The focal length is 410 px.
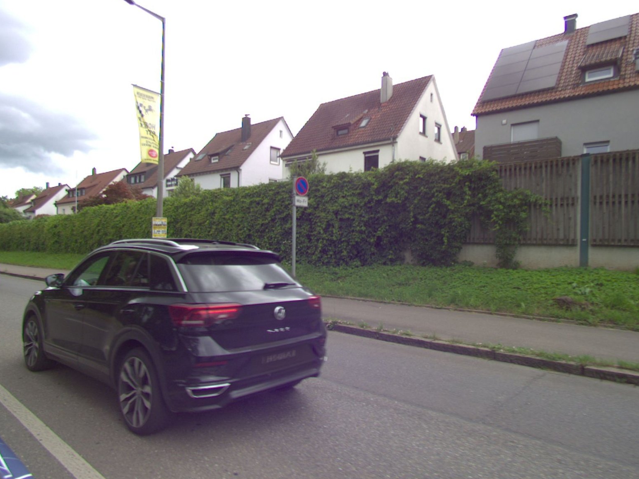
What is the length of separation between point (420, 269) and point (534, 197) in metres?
3.37

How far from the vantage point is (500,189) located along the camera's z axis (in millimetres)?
10541

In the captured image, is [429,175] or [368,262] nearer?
[429,175]

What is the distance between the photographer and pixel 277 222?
1531cm

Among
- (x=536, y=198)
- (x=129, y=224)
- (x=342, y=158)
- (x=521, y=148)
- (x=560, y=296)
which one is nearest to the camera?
(x=560, y=296)

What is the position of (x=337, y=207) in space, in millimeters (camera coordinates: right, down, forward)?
(581, -1001, 13292)

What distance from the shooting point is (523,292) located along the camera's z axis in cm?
869

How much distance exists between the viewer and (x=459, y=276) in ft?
34.5

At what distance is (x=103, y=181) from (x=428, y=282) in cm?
6083

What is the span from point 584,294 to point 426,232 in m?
4.39

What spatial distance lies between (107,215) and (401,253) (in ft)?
66.3

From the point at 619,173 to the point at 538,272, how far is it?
2.67 meters

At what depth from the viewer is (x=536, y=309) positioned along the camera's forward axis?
26.2 ft

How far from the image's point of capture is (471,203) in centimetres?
1089

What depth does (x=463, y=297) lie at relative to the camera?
924 centimetres

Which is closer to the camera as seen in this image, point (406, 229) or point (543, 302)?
point (543, 302)

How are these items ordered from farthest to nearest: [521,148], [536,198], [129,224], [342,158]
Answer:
[342,158] → [129,224] → [521,148] → [536,198]

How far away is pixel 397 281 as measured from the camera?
488 inches

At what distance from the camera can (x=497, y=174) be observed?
34.6 feet

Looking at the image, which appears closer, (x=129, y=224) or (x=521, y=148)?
(x=521, y=148)

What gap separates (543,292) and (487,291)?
111 cm

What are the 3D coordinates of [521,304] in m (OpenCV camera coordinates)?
(4.01, 1.24, 8.24)

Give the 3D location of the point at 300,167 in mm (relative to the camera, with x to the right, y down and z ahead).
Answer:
(-1413, -5163, 30606)
